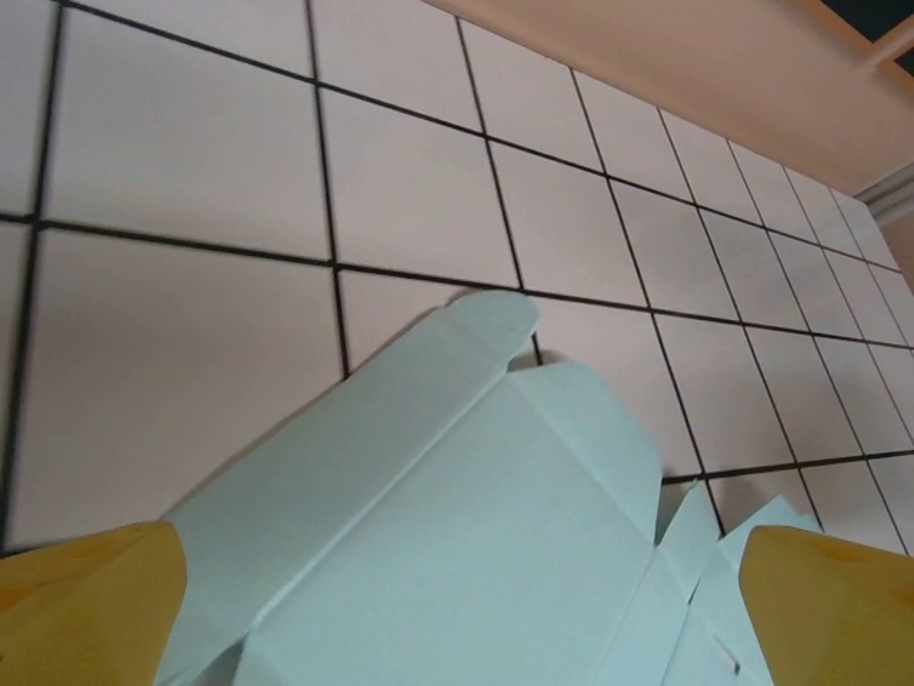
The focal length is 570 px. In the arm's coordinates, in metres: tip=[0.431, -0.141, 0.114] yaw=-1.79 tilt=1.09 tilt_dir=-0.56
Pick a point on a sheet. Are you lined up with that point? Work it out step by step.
Sheet: at (470, 558)
Going straight down, the gripper lands at: (277, 605)
Error right in the image ≈ 0.069 m
Error up in the image ≈ 0.021 m
Image right, in the arm's axes = (cos(yaw), sin(yaw)) = (cos(-1.79), sin(-1.79)) = (-0.217, -0.976)
Image up, in the arm's axes = (-sin(yaw), cos(yaw)) = (0.976, -0.217)
Move = error right × image right + error up × image up = 0.069 × (-0.217, -0.976) + 0.021 × (0.976, -0.217) = (0.006, -0.072) m
Target = tip + move = (0.431, -0.141) + (0.006, -0.072) = (0.437, -0.213) m
Distance to move = √(0.006² + (-0.072)²) = 0.072 m
Lined up (within 0.02 m)? 0.072 ≥ 0.02, so no
